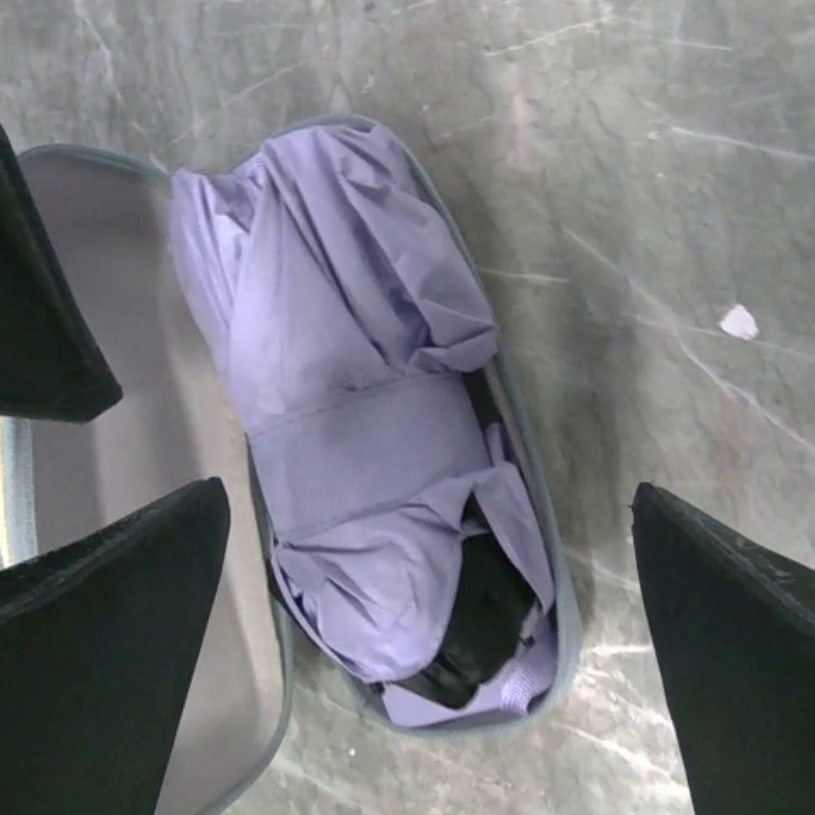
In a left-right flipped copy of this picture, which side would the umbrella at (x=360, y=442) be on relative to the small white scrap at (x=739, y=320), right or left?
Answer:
Right.
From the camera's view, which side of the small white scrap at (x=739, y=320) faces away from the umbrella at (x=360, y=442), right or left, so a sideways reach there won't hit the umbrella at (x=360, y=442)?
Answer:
Right.
